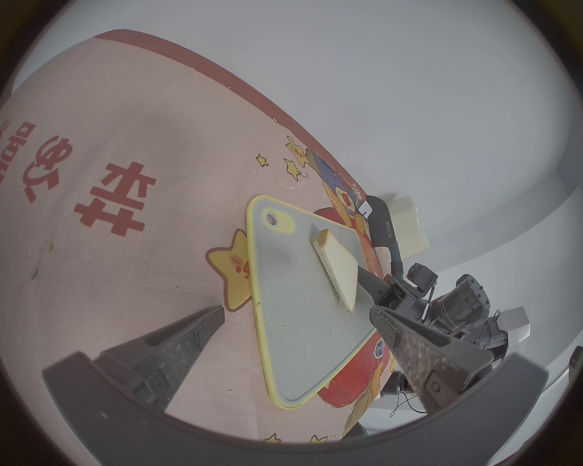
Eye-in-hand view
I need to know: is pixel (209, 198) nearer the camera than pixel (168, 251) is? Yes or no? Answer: no
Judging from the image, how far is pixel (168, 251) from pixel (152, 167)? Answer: 66 mm
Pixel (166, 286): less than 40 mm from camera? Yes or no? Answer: no
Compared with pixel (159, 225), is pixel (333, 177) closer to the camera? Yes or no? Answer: no
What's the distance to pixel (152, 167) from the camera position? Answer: 88 mm
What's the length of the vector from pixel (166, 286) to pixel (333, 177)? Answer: 379 mm
